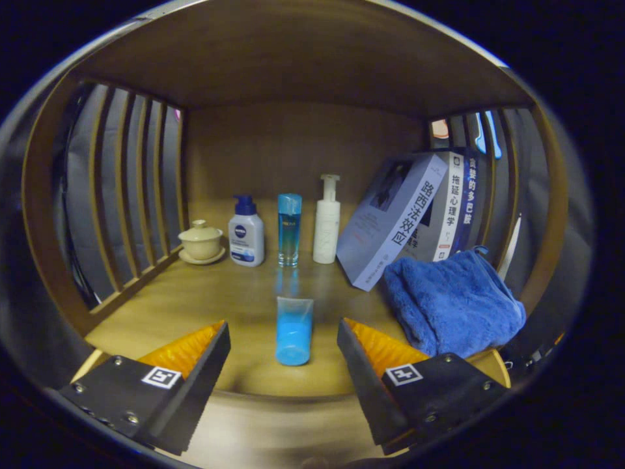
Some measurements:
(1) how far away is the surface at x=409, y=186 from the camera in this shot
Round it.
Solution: Approx. 28 cm
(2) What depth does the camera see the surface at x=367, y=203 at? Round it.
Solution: Approx. 40 cm
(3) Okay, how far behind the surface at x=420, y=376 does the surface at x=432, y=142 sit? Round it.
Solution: Approx. 32 cm
